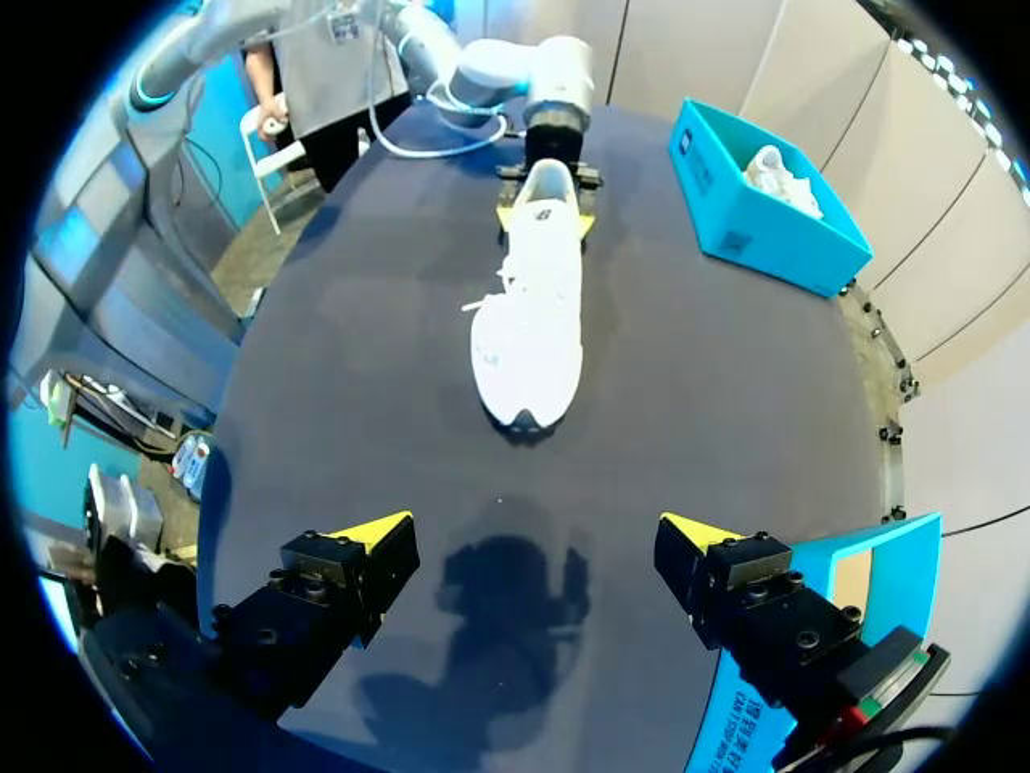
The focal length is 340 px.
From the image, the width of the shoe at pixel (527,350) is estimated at 8.4 centimetres.
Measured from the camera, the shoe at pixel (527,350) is 26.8 centimetres away.
